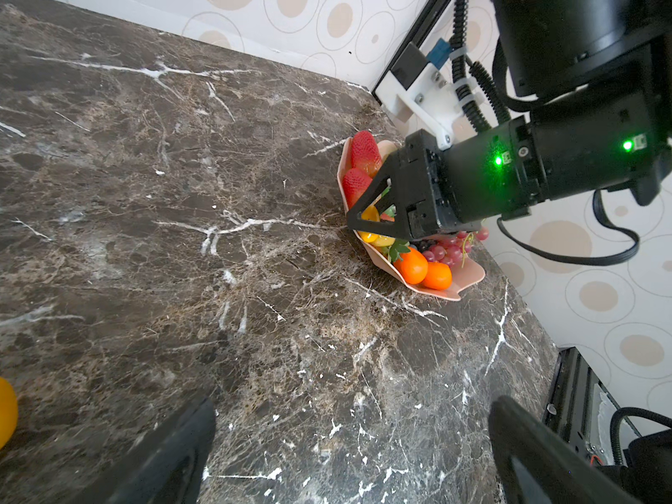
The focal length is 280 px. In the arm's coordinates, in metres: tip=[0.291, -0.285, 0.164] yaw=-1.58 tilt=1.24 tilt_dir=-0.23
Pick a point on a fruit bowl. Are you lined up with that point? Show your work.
Fruit bowl: at (468, 274)
Spot straight below the gripper: (229, 465)
Gap right in the image ~ 0.253 m
Gap up in the image ~ 0.207 m
Image right, in the arm's axes = (cos(yaw), sin(yaw)) = (cos(-1.58), sin(-1.58)) = (-0.009, -1.000)
Image up, in the arm's axes = (-sin(yaw), cos(yaw)) = (1.000, -0.009)
Move = gap right * image right + gap up * image up = 0.253 * (-0.009, -1.000) + 0.207 * (1.000, -0.009) = (0.205, -0.255) m
Goal = tip + move = (0.291, -0.285) + (0.205, -0.255) = (0.496, -0.540) m
Length of the move = sqrt(0.205**2 + (-0.255)**2) = 0.327 m
Lined up (within 0.02 m)? 0.327 >= 0.02, so no
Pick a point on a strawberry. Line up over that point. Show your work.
Strawberry: at (367, 160)
Spot straight below the gripper: (229, 465)
Gap right in the image ~ 0.073 m
Gap up in the image ~ 0.295 m
Image right, in the arm's axes = (cos(yaw), sin(yaw)) = (cos(-1.58), sin(-1.58)) = (-0.009, -1.000)
Image up, in the arm's axes = (-sin(yaw), cos(yaw)) = (1.000, -0.009)
Move = gap right * image right + gap up * image up = 0.073 * (-0.009, -1.000) + 0.295 * (1.000, -0.009) = (0.294, -0.076) m
Goal = tip + move = (0.291, -0.285) + (0.294, -0.076) = (0.585, -0.361) m
Length of the move = sqrt(0.294**2 + (-0.076)**2) = 0.304 m
Lined up before the move (within 0.02 m)? 0.304 >= 0.02, so no
